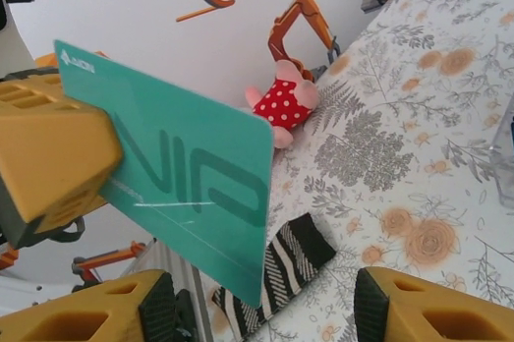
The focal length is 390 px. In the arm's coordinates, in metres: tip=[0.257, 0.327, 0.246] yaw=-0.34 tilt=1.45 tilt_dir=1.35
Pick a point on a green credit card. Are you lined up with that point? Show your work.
Green credit card: at (190, 181)
Spot straight below the gripper: below the picture
Error right in the picture ~ -0.004 m
Error up in the picture ~ 0.022 m
Picture right, in the arm's axes = (cos(yaw), sin(yaw)) = (cos(-0.34), sin(-0.34)) = (0.943, -0.333)
Picture up, in the arm's axes = (-sin(yaw), cos(yaw)) = (0.333, 0.943)
Move = error right * picture right + error up * picture up = -0.004 * (0.943, -0.333) + 0.022 * (0.333, 0.943) = (0.004, 0.022) m
Goal = tip + move = (0.257, 0.327) + (0.004, 0.022) = (0.261, 0.349) m
Length of the move = sqrt(0.004**2 + 0.022**2) = 0.022 m
Lined up (within 0.02 m)? 0.022 >= 0.02, so no
